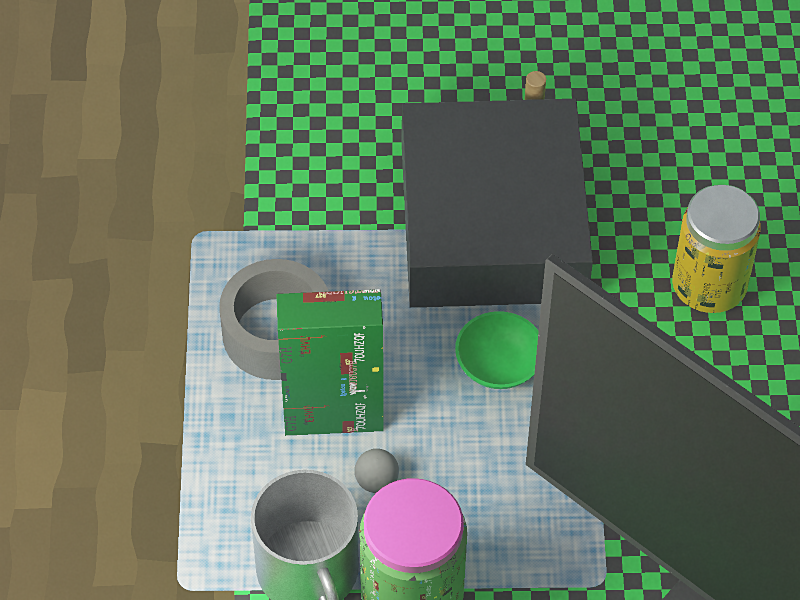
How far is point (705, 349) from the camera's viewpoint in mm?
2234

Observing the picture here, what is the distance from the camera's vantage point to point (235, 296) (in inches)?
86.85

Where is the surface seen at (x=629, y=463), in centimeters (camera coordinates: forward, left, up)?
(190.9, -18.3, -13.0)

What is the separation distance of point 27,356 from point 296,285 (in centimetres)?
95.4

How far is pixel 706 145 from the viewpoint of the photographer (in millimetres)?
2363

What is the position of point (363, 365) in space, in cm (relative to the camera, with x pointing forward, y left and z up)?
(208.5, 3.2, -5.7)

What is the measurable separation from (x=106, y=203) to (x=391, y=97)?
928 mm

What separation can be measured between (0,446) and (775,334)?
3.843 feet

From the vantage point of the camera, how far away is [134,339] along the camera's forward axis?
3117mm

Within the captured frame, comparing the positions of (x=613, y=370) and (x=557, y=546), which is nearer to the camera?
(x=613, y=370)

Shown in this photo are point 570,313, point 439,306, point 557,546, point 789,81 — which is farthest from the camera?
point 789,81

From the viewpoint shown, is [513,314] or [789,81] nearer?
[513,314]

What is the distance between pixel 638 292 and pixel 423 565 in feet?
1.419

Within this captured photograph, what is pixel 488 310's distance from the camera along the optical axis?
88.82 inches

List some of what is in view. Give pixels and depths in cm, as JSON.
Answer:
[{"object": "jar", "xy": [716, 248], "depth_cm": 216.6}]

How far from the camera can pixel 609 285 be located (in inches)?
89.47

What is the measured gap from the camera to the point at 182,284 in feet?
10.381

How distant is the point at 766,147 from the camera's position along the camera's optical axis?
236.2 centimetres
